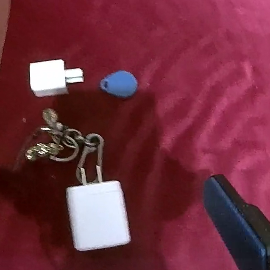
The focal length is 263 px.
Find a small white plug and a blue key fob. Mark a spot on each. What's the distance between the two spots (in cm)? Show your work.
Small white plug: pixel (48, 77), depth ≈ 22.5 cm
Blue key fob: pixel (119, 83), depth ≈ 24.4 cm
Gap in the image plane ≈ 6.3 cm
Depth gap = 24.4 - 22.5 = 1.9 cm
Distance = √(gap in the image plane² + depth gap²) = √(6.3² + 1.9²) = 6.6 cm
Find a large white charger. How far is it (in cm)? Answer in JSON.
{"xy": [98, 214], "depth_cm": 18.2}
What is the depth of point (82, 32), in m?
0.274
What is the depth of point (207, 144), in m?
0.225
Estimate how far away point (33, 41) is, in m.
0.272
